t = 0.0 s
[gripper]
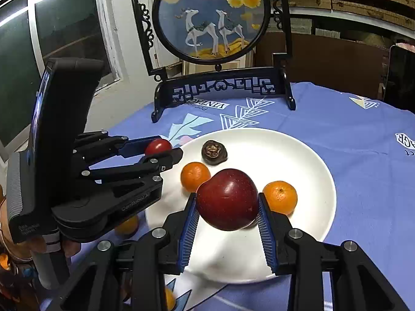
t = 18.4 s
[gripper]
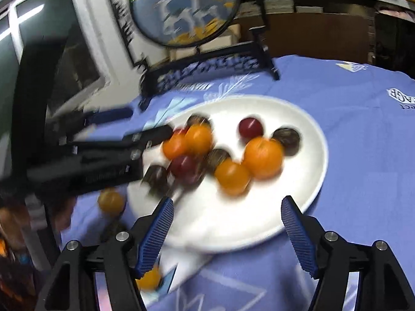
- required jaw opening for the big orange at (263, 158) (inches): 1.8
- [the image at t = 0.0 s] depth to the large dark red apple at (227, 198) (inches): 4.0
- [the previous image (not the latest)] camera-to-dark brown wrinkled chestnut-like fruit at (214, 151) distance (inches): 12.0
